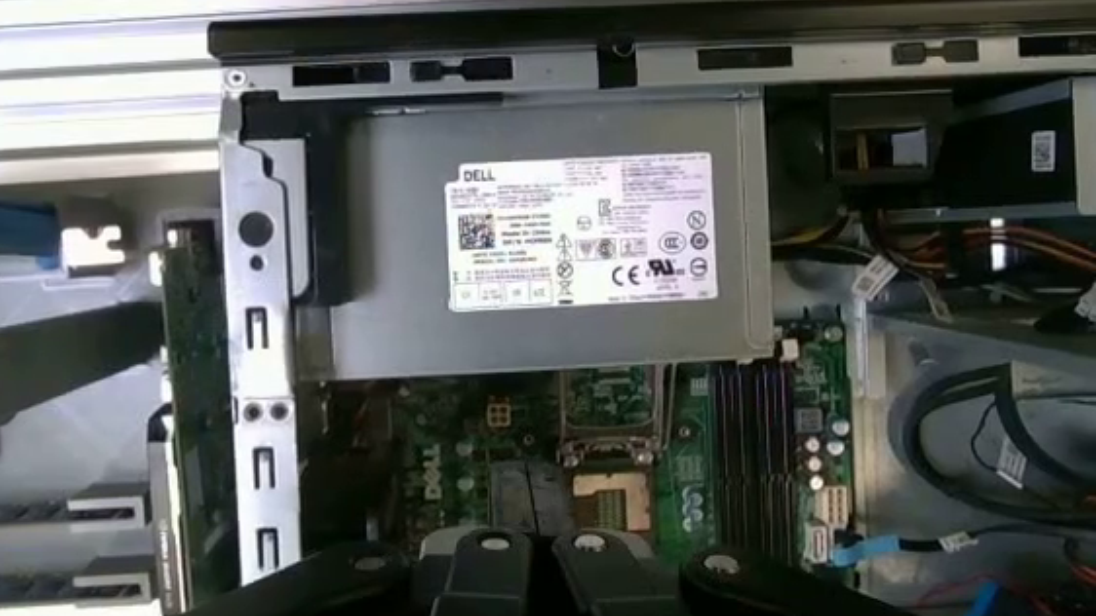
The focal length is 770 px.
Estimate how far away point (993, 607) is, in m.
0.345
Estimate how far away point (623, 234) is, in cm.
22.3
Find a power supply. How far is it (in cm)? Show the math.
Position in the image: (529, 262)
Edges: (350, 242), (765, 220)
Span in the image = sqrt((765 - 350)**2 + (242 - 220)**2) = 416 px
Actual span ~ 12.1 cm
Distance = focal length * actual span / span in the image = 770 * 12.1 / 416 = 22.4 cm
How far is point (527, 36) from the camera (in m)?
0.212
